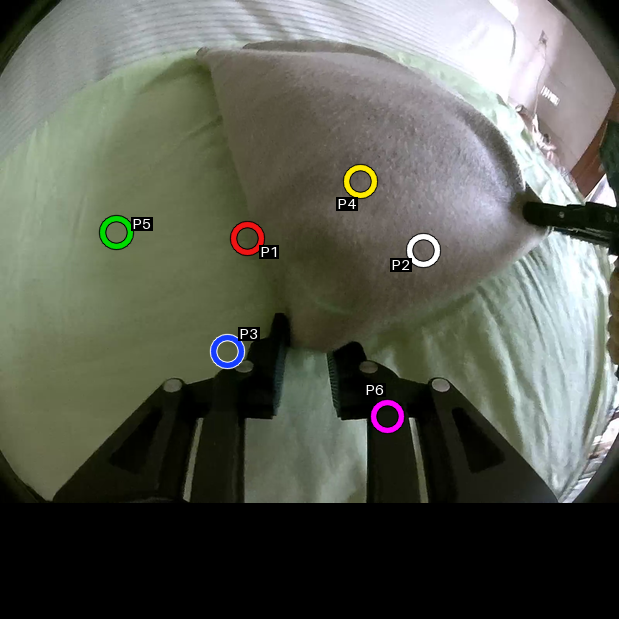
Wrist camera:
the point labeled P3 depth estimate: 4.3 inches.
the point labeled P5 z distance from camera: 4.9 inches.
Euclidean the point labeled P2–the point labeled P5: 7.1 inches.
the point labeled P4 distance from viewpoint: 4.1 inches.
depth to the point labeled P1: 5.3 inches.
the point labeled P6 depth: 2.1 inches.
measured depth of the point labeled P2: 3.8 inches.
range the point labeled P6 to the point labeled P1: 4.4 inches.
